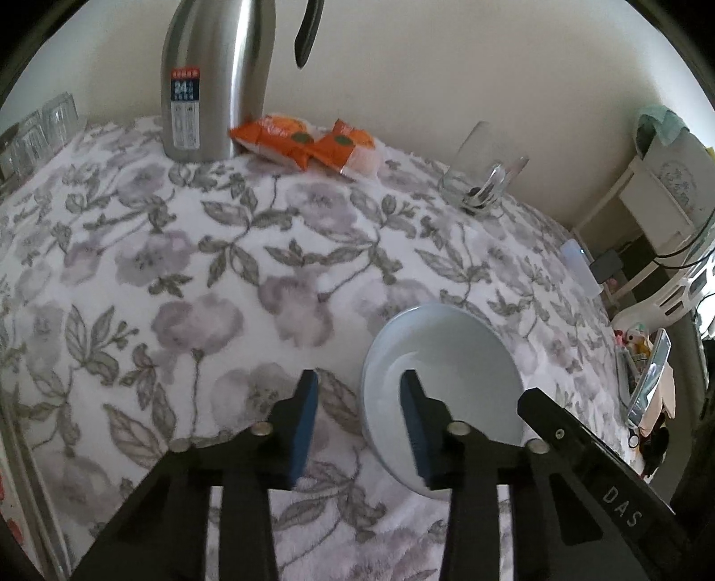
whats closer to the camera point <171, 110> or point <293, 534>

Point <293, 534>.

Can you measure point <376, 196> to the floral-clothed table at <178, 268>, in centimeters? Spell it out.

Twenty-one centimetres.

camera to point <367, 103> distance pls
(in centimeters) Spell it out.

Thirty-four centimetres.

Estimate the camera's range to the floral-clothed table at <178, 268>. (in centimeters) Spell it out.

Eighteen centimetres.

